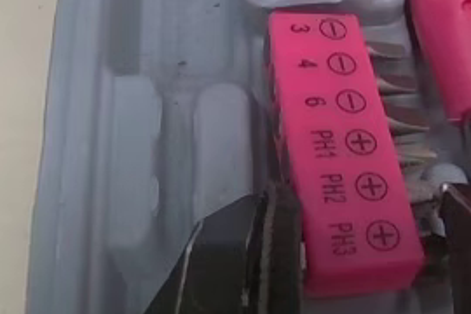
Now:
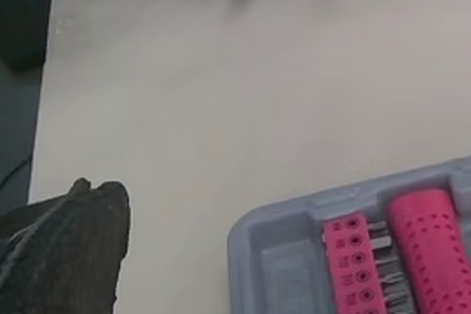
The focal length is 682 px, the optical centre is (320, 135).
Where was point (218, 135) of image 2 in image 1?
out of view
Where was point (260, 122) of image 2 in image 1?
out of view
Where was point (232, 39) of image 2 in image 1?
out of view
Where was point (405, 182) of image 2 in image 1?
out of view
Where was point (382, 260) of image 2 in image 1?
out of view
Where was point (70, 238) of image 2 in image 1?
on the gripper
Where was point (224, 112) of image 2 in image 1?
out of view
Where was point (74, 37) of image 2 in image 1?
out of view
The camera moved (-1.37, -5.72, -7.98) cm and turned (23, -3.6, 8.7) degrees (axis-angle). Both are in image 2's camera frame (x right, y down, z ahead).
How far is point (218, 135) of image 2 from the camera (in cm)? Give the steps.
In image 1: out of view, so can't triangulate
Depth ≈ 32.0 cm
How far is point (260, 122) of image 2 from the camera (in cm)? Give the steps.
In image 1: out of view, so can't triangulate
Depth ≈ 31.9 cm
